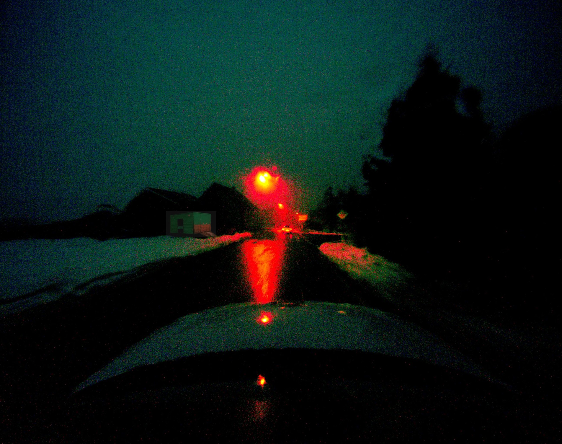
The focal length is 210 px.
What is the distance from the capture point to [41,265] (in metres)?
8.72

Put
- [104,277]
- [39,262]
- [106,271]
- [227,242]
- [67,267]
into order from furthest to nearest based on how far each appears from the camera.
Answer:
[227,242] > [39,262] > [67,267] > [106,271] > [104,277]

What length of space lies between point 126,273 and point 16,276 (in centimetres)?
424

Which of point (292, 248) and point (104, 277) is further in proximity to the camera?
point (292, 248)

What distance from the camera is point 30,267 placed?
27.2 ft

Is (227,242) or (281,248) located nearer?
(281,248)

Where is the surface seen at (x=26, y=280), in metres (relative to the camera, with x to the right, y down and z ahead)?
(-8.04, 1.84, 6.55)

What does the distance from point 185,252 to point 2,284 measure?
6.66 m

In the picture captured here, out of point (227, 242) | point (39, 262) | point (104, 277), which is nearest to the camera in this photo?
point (104, 277)

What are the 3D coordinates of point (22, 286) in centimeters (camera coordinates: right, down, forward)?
(-733, 181, 587)

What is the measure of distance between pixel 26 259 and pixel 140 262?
7436mm

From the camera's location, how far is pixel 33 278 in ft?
21.8

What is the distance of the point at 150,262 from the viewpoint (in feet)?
26.8

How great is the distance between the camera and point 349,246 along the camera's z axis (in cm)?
1116

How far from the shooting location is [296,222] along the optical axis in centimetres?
6840

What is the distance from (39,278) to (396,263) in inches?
444

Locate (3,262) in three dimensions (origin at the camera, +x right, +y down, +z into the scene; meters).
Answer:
(-13.41, 1.97, 10.03)

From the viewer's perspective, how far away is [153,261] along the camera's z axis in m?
8.40

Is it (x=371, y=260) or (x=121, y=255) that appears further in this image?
(x=121, y=255)

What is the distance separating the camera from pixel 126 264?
320 inches

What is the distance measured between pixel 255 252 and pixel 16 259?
1201 cm

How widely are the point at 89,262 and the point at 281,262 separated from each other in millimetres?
8652

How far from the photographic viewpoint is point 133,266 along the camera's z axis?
25.6ft
